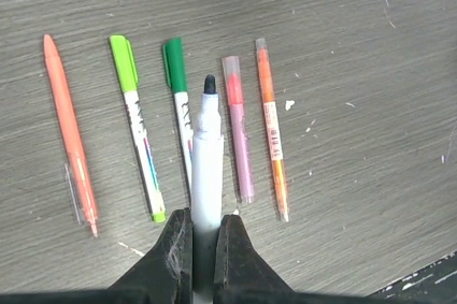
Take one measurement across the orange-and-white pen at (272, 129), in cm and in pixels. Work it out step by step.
True size: about 15.2 cm
Edge pixels: (260, 39), (285, 220)
Apparent size = sqrt((285 - 260)^2 + (220 - 39)^2) = 183 px
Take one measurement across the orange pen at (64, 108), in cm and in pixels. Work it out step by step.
True size: about 14.6 cm
Edge pixels: (47, 34), (95, 237)
Apparent size = sqrt((95 - 47)^2 + (237 - 34)^2) = 209 px
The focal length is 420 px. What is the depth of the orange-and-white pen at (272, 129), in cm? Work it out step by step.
Distance from the camera = focal length * true size / apparent size = 420 * 15.2 / 183 = 34.9 cm
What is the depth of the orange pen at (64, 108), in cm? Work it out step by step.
Distance from the camera = focal length * true size / apparent size = 420 * 14.6 / 209 = 29.3 cm
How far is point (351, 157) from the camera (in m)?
0.39
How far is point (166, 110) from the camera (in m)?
0.33
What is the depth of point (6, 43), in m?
0.29
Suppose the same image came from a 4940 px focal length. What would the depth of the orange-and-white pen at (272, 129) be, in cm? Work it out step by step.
Distance from the camera = focal length * true size / apparent size = 4940 * 15.2 / 183 = 410.3 cm
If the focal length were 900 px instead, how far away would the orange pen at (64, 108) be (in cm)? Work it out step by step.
Distance from the camera = focal length * true size / apparent size = 900 * 14.6 / 209 = 62.9 cm
